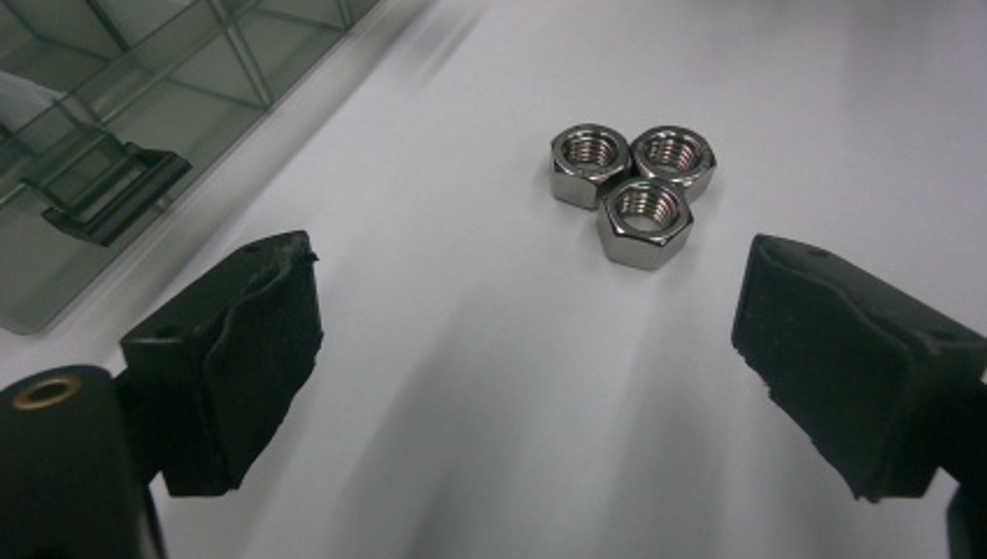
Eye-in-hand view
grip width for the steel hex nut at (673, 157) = 2.2cm
